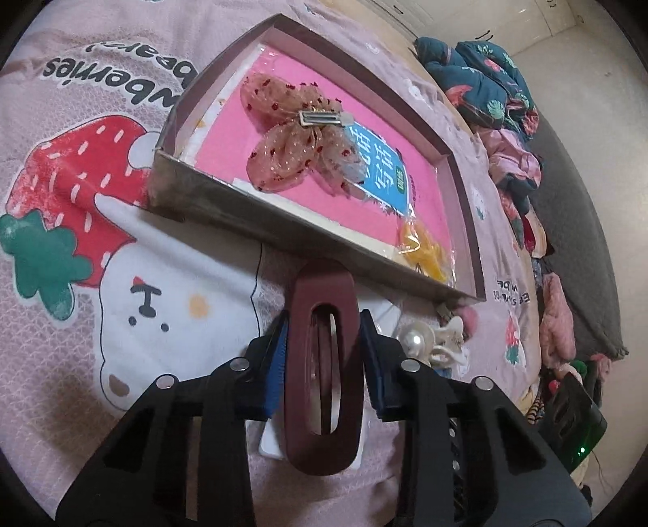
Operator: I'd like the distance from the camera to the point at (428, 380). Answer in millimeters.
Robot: 68 mm from the camera.
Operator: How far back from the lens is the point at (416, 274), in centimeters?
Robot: About 14.7 cm.
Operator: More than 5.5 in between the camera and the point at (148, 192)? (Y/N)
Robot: N
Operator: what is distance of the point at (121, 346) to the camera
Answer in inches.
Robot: The depth is 2.7 in.
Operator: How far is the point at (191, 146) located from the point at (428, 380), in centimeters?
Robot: roughly 15.2 cm
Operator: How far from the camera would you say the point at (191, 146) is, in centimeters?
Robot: Around 11.3 cm.
